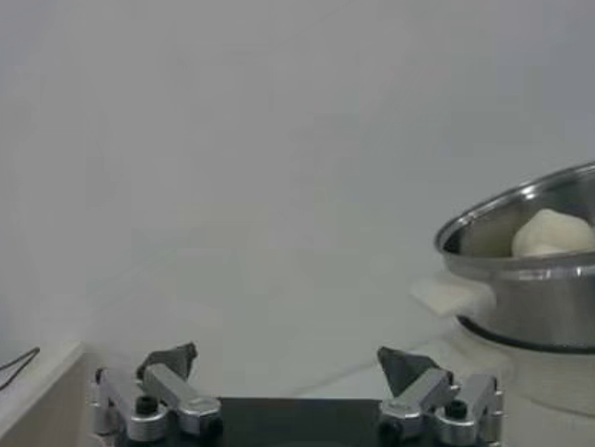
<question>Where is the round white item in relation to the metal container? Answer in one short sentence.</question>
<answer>The round white item is inside the metal container.</answer>
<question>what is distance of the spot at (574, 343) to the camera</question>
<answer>approximately 13.0in</answer>
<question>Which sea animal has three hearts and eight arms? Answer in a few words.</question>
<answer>The octopus</answer>
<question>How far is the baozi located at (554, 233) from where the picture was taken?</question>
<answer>approximately 18.9in</answer>
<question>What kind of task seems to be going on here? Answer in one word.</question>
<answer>Cooking</answer>
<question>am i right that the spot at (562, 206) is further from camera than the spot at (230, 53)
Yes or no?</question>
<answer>no</answer>
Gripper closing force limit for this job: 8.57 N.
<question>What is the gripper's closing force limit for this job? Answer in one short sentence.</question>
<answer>The gripper's closing force limit is 8.57 N.</answer>
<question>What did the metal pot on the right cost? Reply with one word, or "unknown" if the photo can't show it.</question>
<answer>Unknown</answer>
